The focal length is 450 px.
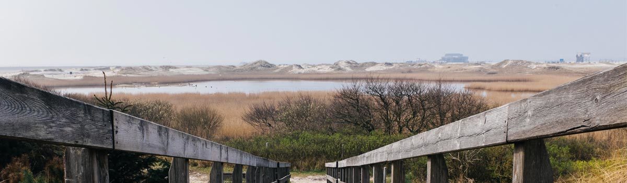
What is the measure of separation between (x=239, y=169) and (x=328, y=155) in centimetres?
1142

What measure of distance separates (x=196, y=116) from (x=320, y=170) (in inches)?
357

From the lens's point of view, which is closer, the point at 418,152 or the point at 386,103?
the point at 418,152

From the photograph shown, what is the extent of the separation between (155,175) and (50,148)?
3088mm

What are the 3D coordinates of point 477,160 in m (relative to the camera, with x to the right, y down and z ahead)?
(3.77, 1.58, 10.30)

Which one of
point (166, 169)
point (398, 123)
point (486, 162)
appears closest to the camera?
point (166, 169)

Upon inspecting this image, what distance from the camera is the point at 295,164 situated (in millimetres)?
15523

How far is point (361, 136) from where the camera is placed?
17172 mm

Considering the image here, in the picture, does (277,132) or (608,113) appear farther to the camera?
(277,132)

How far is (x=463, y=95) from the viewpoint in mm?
20516

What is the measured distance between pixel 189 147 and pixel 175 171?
0.17 metres

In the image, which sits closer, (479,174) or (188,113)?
(479,174)

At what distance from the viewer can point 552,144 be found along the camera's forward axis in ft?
44.2

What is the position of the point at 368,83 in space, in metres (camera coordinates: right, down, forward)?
(2.64, -0.37, 21.67)

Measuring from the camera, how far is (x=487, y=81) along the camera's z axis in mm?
64500

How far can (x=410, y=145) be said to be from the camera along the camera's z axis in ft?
9.29

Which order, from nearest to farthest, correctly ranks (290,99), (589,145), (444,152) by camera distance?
(444,152)
(589,145)
(290,99)

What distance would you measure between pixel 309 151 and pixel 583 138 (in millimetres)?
9756

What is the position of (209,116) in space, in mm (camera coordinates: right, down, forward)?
(-5142, 1224, 22078)

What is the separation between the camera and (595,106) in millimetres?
1118

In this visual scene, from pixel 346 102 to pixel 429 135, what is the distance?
1962 centimetres

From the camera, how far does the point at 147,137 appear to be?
72.9 inches

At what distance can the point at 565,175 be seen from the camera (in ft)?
31.0
